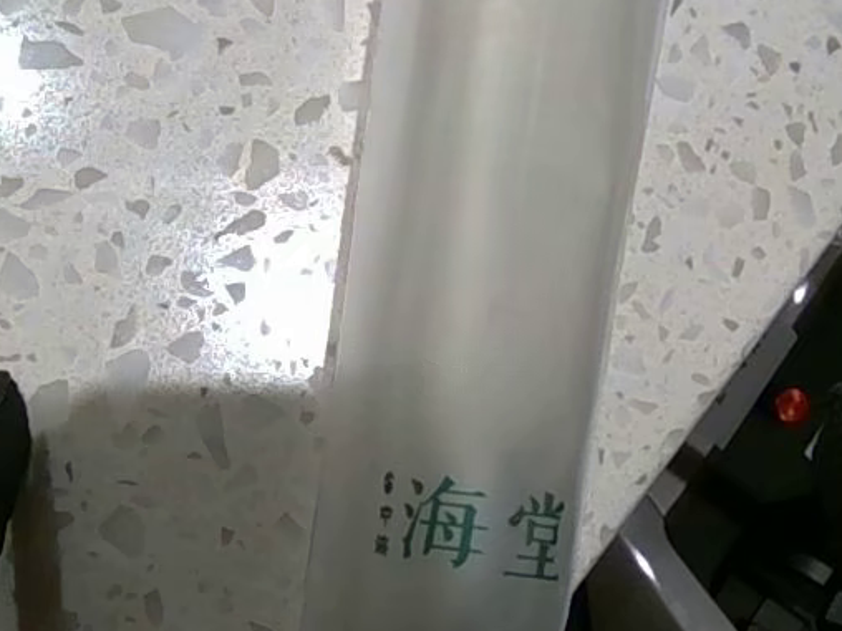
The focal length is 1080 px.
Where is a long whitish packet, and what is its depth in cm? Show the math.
Position in the image: (499, 280)
Edge pixels: (339, 283), (607, 326)
Span in pixels = √((607 - 339)² + (326 - 283)²) = 271 px
Actual span ≈ 3.0 cm
Distance from the camera = focal length × actual span / span in pixels = 1080 × 3.0 / 271 = 12.0 cm
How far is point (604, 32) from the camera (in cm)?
11.5
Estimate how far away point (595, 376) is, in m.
0.118
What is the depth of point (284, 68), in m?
0.132
